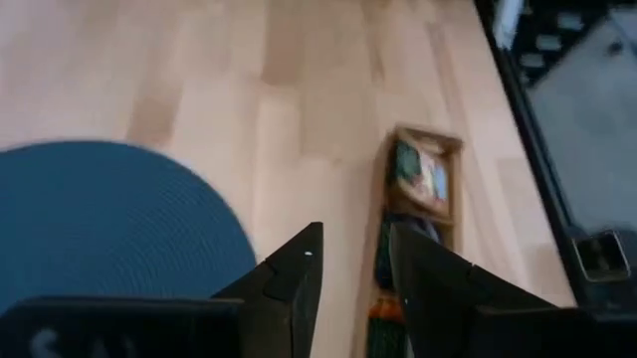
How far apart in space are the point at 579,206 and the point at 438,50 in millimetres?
267

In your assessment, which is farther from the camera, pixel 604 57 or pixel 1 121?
pixel 604 57

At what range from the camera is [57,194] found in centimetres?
30.7

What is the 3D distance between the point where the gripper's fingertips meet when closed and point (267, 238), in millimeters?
219

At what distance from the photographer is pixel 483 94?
42.9 centimetres

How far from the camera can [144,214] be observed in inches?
12.20

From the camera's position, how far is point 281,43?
0.42m

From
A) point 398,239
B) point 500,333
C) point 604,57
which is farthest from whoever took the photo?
point 604,57

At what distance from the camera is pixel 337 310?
0.972ft

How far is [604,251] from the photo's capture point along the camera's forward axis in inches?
12.21

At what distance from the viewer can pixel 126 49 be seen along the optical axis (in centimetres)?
39.0

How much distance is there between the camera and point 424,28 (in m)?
0.47

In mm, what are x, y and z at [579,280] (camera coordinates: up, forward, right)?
(-102, 330, 268)

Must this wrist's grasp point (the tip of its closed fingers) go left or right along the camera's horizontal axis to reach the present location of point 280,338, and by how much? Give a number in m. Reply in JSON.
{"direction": "left", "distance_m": 0.017}

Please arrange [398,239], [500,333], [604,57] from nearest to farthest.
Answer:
[500,333] < [398,239] < [604,57]

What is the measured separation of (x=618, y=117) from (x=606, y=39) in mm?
171

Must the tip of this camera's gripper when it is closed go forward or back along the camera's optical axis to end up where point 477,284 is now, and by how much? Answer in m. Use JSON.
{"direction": "back", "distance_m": 0.044}

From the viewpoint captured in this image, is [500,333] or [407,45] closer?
[500,333]

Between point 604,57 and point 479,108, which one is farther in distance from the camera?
point 604,57

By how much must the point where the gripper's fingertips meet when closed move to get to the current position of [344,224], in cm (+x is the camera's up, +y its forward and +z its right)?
(-2.4, 22.3, 1.4)

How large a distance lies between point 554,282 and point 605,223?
10.1 cm

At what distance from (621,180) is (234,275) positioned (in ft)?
1.55

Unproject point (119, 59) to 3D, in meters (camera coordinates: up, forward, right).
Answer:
(0.148, 0.383, -0.242)

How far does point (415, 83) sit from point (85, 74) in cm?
40.1

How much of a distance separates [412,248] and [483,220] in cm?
31.1

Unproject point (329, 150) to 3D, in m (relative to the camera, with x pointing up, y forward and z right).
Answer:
(0.036, 0.366, 0.010)

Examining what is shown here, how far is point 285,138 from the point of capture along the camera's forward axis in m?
0.36
